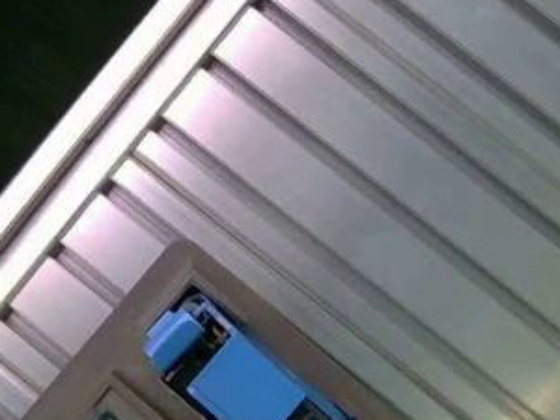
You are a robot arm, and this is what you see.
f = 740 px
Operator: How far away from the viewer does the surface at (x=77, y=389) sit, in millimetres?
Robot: 341 mm
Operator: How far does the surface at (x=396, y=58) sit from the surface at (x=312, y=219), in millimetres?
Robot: 91 mm
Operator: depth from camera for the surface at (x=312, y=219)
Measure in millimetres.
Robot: 367 mm
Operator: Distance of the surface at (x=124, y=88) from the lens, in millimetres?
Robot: 362 mm
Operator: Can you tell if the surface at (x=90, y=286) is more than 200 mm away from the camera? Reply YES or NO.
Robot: YES
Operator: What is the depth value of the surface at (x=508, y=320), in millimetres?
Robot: 376 mm
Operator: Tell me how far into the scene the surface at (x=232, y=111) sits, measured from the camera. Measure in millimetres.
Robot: 366 mm
